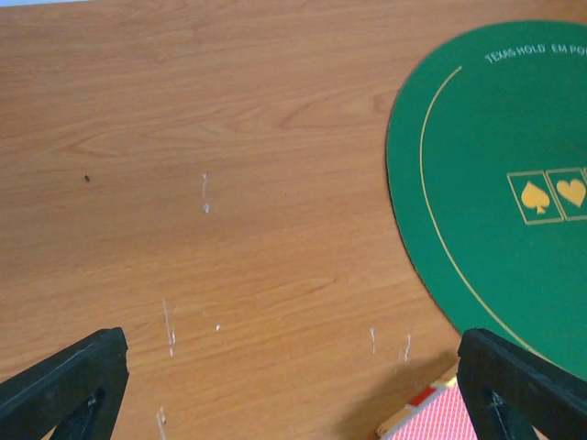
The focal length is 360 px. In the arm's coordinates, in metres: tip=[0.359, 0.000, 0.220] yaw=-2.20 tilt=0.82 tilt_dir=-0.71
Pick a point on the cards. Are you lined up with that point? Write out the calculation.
Cards: at (431, 417)
Where the gripper would land, going straight down: (269, 362)
Error right in the picture ≈ 0.114 m
Error up in the picture ≈ -0.038 m
Picture right, in the arm's axes = (cos(yaw), sin(yaw)) = (cos(-2.20), sin(-2.20)) = (-0.589, -0.808)
Picture up, in the arm's axes = (-sin(yaw), cos(yaw)) = (0.808, -0.589)
Move = error right * picture right + error up * picture up = 0.114 * (-0.589, -0.808) + (-0.038) * (0.808, -0.589) = (-0.098, -0.070) m
Goal = tip + move = (0.359, 0.000) + (-0.098, -0.070) = (0.261, -0.070) m
Distance to move = sqrt((-0.098)^2 + (-0.070)^2) = 0.120 m
Lined up (within 0.02 m)? 0.120 >= 0.02, so no
